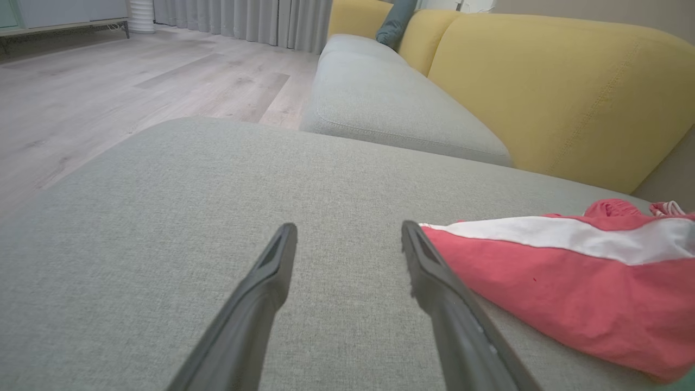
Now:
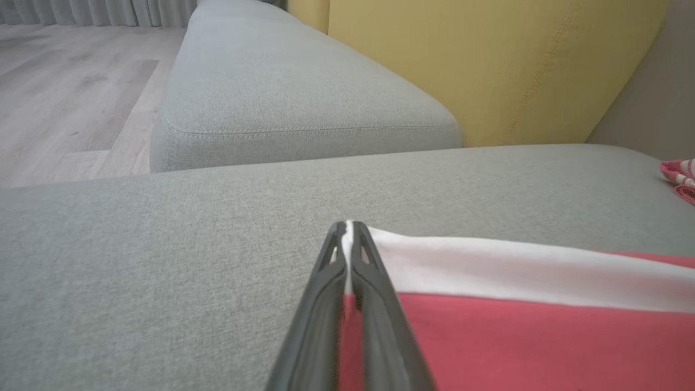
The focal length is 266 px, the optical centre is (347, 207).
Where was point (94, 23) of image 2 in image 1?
[246, 38]
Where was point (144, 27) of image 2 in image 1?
[281, 48]
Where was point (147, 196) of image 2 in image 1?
[325, 137]
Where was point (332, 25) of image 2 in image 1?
[432, 71]
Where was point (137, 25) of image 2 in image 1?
[276, 45]
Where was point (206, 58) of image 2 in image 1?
[341, 82]
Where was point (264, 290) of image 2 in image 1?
[373, 171]
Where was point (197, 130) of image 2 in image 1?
[334, 121]
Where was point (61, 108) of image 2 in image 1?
[222, 96]
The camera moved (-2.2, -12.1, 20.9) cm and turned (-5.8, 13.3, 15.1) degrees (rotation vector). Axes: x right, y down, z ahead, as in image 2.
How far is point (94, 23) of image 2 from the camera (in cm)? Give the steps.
In image 1: (246, 38)
Lens distortion: too large to triangulate
Estimated depth ≈ 237.0 cm
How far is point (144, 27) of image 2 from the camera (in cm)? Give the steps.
In image 1: (281, 48)
Lens distortion: too large to triangulate
Estimated depth ≈ 247.9 cm
